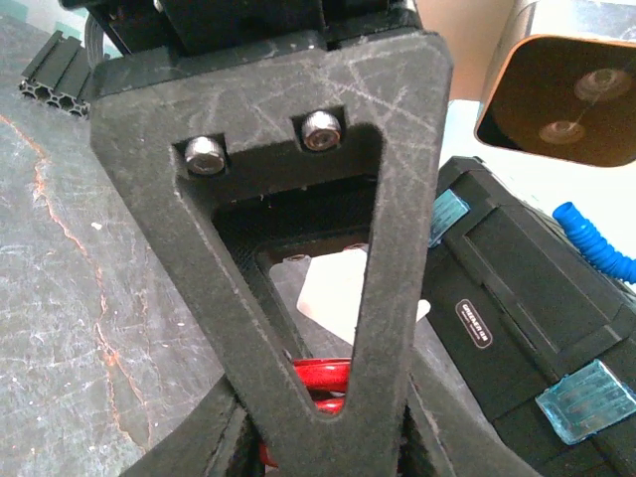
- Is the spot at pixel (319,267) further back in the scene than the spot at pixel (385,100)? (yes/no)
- Yes
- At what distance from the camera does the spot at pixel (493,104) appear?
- 10.1 cm
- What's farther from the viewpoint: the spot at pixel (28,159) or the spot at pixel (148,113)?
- The spot at pixel (28,159)
